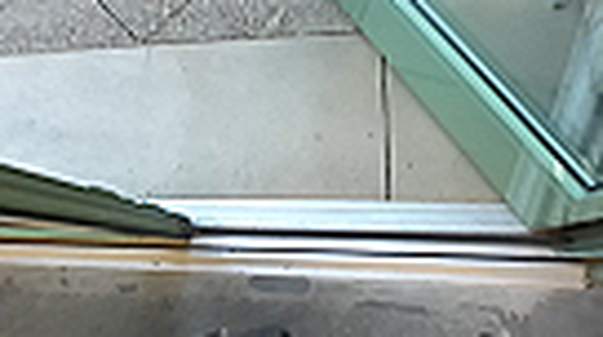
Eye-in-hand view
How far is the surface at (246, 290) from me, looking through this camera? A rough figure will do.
Seen from the camera, the surface at (246, 290) lies at a depth of 1099mm.
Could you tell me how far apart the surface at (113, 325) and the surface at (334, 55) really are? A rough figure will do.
The estimated distance from the surface at (334, 55) to the surface at (113, 325) is 1015mm.
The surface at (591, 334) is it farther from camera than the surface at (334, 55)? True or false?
false
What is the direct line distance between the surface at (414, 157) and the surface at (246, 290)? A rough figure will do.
The 3D distance between the surface at (414, 157) and the surface at (246, 290) comes to 584mm.
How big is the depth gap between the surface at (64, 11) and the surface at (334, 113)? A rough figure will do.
Behind the surface at (334, 113), at a greater camera distance, sits the surface at (64, 11), by 248mm.
